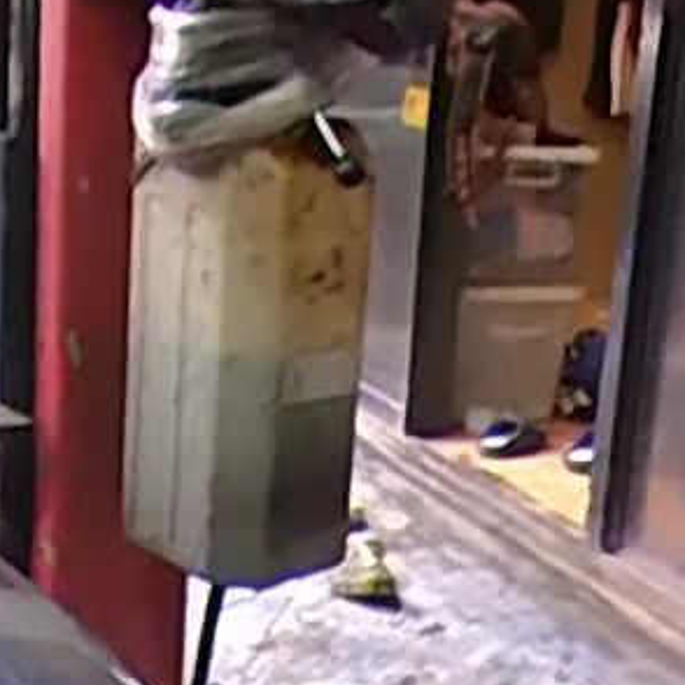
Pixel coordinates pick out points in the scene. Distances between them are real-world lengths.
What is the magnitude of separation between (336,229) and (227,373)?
6.70 inches

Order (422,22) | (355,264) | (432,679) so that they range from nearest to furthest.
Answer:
(422,22) → (355,264) → (432,679)

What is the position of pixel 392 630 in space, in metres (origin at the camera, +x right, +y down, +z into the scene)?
(0.092, 0.531, 2.723)

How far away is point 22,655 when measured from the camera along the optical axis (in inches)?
37.73

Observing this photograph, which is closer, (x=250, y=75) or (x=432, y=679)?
(x=250, y=75)

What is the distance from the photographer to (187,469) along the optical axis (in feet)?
4.68

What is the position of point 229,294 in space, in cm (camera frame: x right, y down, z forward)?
(-10.2, -4.3, 135.4)

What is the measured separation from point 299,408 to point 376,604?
151.0 cm

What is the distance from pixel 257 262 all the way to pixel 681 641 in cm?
165.0

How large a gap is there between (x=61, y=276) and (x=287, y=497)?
32.5cm

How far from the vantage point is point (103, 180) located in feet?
4.84

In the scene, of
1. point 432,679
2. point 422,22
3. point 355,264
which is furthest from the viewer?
point 432,679

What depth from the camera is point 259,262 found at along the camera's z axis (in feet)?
4.38

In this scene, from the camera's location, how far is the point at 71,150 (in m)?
1.47

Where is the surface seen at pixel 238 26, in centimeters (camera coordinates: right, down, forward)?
(-8.9, -27.1, 130.3)

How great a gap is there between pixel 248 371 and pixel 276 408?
0.145 ft

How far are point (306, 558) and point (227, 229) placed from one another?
1.124 ft

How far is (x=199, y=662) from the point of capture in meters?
1.77

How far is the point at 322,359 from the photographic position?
1.42 m

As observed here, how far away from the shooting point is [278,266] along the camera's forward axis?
1.35 metres

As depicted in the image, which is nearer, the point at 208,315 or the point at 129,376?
the point at 208,315

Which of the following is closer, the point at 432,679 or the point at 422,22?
the point at 422,22

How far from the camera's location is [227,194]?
1350 millimetres
